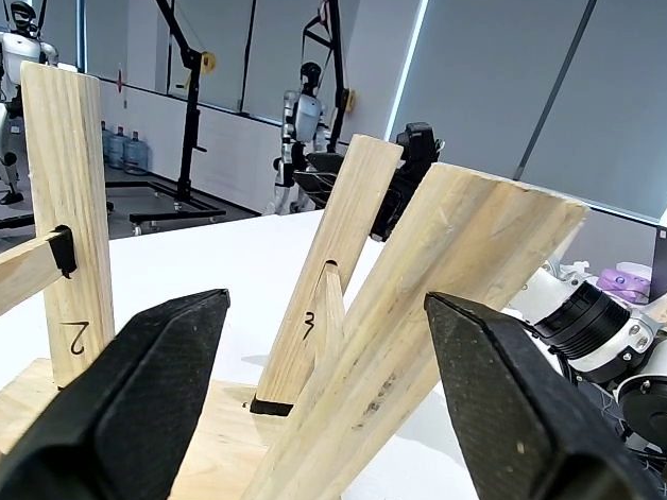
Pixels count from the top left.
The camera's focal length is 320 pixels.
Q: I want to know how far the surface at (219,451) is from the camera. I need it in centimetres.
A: 23.3 cm.
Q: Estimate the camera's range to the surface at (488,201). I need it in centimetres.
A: 9.5 cm.
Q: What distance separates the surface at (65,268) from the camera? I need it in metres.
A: 0.171 m.
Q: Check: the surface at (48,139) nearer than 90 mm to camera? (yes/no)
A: No.
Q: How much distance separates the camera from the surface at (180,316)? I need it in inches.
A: 2.8 in.
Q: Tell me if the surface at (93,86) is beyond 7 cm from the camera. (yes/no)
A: Yes.
